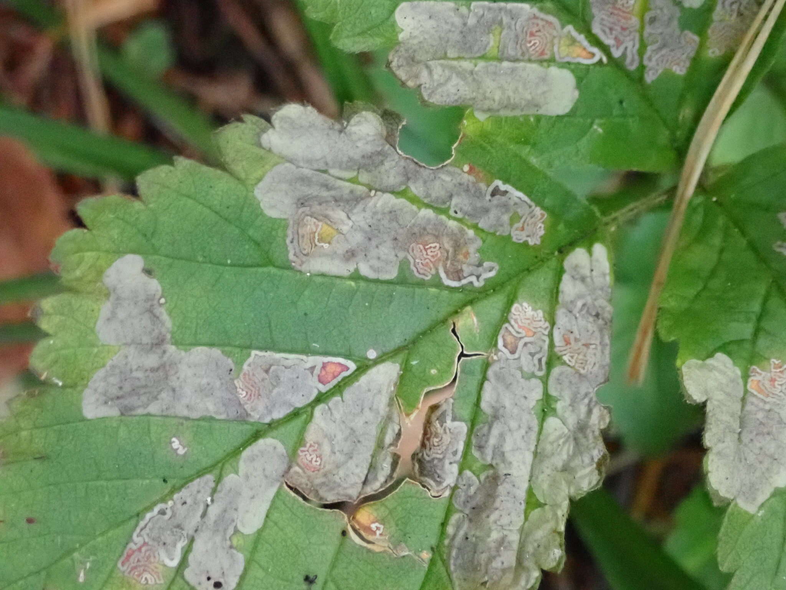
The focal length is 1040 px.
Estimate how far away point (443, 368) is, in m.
0.066
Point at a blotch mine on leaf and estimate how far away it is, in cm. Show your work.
Pixel: (573, 409)
Edges: (530, 584), (599, 244)
Apparent size = √((599 − 530)² + (584 − 244)²) = 347 px
Actual size ≈ 2.2 cm
Distance from the camera = focal length × actual size ÷ apparent size = 1040 × 2.2 ÷ 347 = 6.6 cm
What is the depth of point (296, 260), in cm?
6.5
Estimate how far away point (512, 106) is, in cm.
6.7
